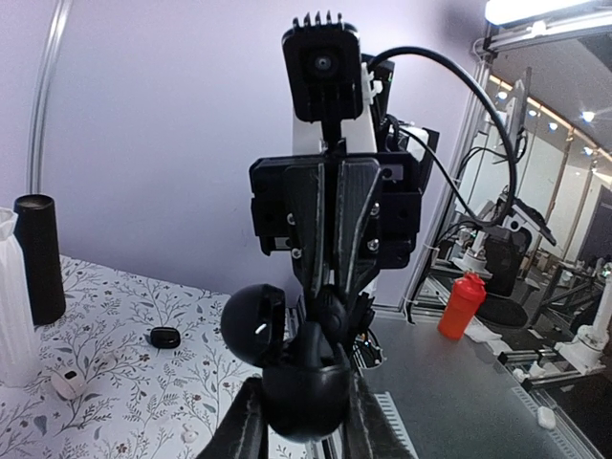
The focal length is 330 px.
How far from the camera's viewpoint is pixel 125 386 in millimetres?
387

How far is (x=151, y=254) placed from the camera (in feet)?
2.376

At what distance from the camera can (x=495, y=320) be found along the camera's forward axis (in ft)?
5.635

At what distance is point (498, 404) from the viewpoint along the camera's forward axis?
520 mm

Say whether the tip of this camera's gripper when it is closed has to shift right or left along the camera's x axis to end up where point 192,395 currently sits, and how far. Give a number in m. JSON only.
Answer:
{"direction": "left", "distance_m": 0.163}

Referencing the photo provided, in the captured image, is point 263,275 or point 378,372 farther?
point 263,275

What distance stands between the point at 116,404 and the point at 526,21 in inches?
36.98

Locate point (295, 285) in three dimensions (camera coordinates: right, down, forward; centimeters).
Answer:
(-1.7, 14.5, 78.2)

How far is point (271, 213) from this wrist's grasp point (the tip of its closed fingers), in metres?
0.123

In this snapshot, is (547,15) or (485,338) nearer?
(547,15)

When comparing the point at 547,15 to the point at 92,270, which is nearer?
the point at 547,15

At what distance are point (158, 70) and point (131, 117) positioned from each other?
0.119 meters

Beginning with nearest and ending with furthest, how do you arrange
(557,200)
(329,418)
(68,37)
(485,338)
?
(329,418) < (68,37) < (485,338) < (557,200)

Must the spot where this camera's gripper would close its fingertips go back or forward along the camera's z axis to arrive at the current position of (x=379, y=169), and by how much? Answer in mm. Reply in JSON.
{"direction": "forward", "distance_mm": 64}

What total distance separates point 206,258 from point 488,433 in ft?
2.305

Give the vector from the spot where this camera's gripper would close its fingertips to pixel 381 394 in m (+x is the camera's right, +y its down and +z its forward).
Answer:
(0.138, 0.249, 0.423)

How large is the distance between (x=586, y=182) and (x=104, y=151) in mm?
5182

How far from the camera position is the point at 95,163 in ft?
2.116

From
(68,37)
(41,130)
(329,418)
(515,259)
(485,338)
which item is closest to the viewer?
(329,418)

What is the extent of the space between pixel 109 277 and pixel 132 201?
183 mm

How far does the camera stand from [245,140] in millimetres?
673

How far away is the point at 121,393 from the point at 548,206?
4.685 meters

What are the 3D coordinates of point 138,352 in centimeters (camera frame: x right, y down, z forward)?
(-27.1, 20.9, 46.2)

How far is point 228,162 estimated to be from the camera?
2.241ft

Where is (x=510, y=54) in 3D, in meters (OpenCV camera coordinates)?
(0.471, -0.388, 0.569)

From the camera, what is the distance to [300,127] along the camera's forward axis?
18.2 cm

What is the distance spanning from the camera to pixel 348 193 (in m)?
0.149
